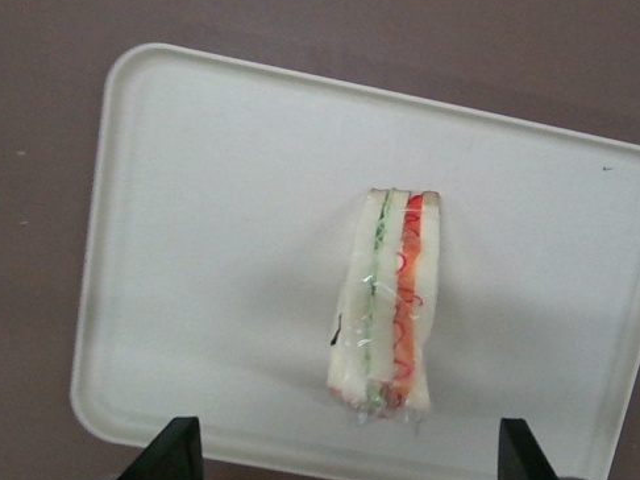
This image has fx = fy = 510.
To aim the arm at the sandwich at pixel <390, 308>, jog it 12 mm right and 2 mm up.
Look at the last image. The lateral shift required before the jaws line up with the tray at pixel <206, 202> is 107 mm left.
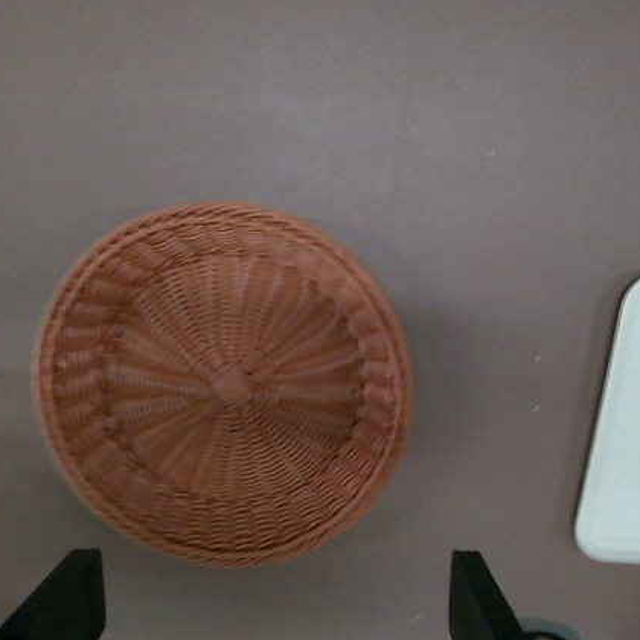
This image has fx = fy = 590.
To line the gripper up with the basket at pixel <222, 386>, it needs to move 73 mm left.
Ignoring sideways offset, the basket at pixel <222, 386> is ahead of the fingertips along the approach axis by 344 mm.
